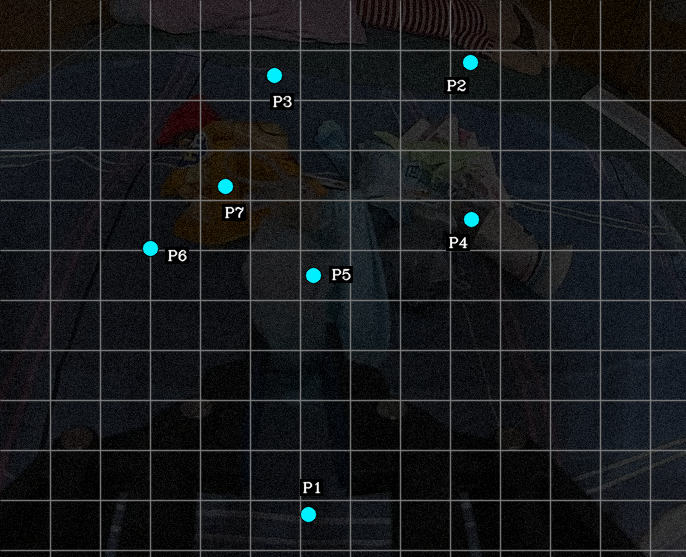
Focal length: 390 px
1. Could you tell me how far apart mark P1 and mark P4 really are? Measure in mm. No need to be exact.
Roughly 247 mm
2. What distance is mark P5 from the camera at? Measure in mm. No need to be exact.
Roughly 123 mm
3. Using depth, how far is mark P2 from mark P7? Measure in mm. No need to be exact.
Roughly 848 mm
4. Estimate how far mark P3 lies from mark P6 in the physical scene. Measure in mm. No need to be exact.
Roughly 387 mm
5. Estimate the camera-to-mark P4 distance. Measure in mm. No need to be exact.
Roughly 307 mm
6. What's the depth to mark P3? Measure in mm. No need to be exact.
Roughly 528 mm
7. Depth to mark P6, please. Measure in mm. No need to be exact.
Roughly 272 mm
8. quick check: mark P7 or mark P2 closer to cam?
Mark P7
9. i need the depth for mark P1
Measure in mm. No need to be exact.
Roughly 177 mm
